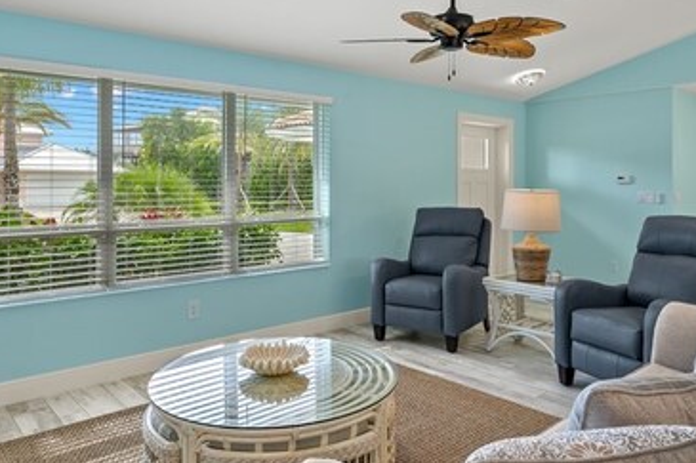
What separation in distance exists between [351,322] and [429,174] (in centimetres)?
167

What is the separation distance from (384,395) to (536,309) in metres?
3.69

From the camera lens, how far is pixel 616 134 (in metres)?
5.77

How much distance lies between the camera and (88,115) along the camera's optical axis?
11.7 feet

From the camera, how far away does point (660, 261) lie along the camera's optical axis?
140 inches

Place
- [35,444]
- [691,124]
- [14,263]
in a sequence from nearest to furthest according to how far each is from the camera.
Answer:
[35,444] < [14,263] < [691,124]

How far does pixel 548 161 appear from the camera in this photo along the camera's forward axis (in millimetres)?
6404

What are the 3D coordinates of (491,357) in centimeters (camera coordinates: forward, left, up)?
(420, -103, -89)

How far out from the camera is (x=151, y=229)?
3.87 metres

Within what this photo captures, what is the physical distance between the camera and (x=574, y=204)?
244 inches

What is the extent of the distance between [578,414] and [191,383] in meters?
1.64

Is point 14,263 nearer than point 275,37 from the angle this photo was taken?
Yes

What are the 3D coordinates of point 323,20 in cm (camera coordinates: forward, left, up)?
(381, 17, 147)

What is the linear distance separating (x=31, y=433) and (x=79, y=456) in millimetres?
432

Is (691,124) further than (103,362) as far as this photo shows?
Yes

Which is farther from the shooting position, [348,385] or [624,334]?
[624,334]

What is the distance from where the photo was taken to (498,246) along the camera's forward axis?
21.6ft

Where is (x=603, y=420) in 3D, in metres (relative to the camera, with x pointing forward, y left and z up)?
(1.16, -0.50, -0.37)

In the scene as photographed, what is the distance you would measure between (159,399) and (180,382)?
0.19 metres

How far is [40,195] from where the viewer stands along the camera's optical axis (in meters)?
3.42

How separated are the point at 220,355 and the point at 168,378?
0.34m

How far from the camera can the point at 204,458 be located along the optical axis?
2.04 metres

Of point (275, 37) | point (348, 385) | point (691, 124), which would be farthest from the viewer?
point (691, 124)
